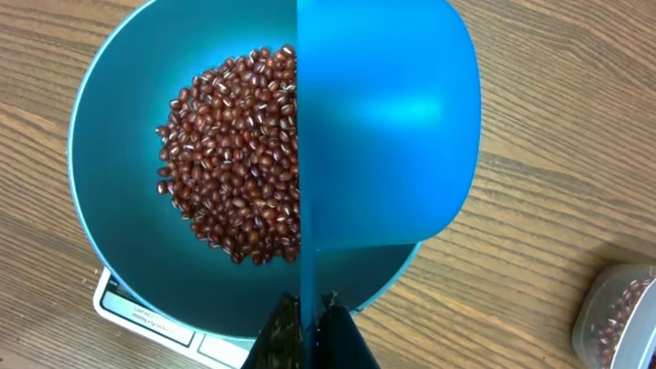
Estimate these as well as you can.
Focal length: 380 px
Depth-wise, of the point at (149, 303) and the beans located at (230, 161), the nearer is the point at (149, 303).
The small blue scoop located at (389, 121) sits 94 millimetres from the camera.
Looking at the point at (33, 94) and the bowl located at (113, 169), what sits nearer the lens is the bowl located at (113, 169).
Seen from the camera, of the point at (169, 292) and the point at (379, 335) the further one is the point at (379, 335).
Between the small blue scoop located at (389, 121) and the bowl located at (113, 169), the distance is 152 millimetres.
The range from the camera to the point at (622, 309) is 232 millimetres.
